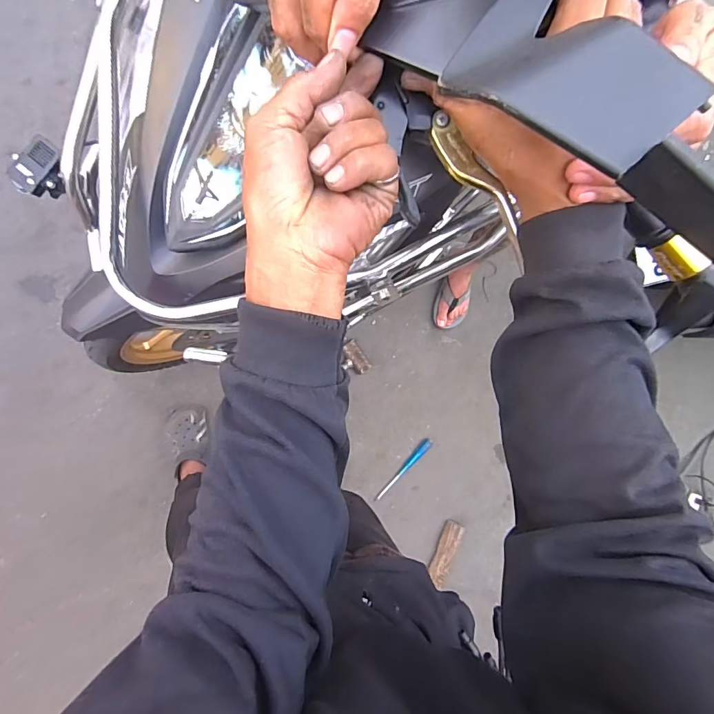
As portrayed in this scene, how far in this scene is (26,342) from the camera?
1.137 m

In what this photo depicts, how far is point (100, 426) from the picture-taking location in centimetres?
121.5

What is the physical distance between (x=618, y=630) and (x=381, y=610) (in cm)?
31.5

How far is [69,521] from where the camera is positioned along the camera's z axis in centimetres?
122.9

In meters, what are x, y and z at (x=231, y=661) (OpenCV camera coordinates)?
(-0.062, 0.149, 0.216)

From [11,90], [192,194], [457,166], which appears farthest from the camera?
[11,90]

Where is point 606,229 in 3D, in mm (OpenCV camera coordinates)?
(154, -79, 273)

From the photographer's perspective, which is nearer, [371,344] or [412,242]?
[412,242]

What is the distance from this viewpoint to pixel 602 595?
9.23 inches

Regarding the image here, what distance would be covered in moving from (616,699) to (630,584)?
0.171 feet

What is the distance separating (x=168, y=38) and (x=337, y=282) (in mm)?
353

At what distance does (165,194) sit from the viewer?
17.78 inches

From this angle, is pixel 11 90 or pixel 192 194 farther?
pixel 11 90

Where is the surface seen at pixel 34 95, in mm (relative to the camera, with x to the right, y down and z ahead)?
(-864, -701, 1184)

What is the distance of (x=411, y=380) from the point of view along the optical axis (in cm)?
135.2

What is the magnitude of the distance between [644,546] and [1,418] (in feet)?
4.601

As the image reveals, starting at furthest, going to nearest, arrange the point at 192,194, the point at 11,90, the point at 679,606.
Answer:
1. the point at 11,90
2. the point at 192,194
3. the point at 679,606

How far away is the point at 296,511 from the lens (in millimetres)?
247

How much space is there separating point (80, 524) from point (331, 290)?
1.356 m

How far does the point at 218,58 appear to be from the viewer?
1.296ft

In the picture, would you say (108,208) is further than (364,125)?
Yes

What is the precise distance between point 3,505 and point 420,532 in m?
1.166

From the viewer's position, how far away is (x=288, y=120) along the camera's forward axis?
0.236 m
